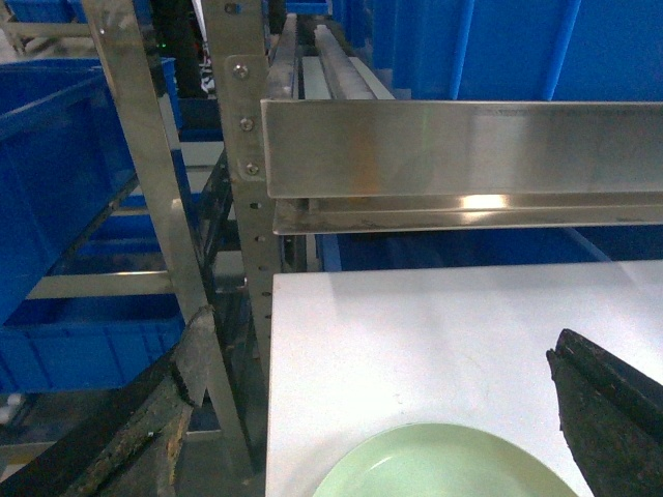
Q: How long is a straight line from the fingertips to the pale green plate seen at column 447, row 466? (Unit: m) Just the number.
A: 0.213
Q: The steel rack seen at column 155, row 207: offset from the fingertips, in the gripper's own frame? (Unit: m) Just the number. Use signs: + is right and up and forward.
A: (-0.195, -0.103, 0.315)
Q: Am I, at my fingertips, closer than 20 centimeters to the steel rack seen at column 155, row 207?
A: No
